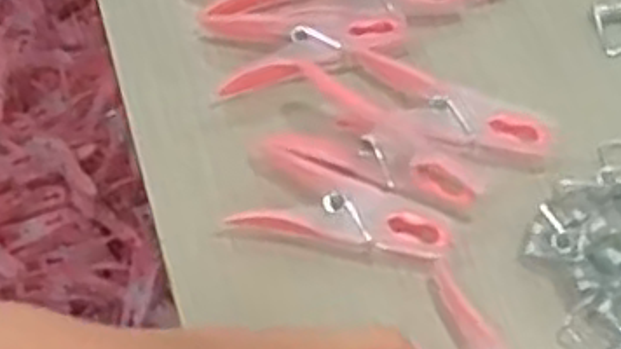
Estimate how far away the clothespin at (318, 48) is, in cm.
41.9
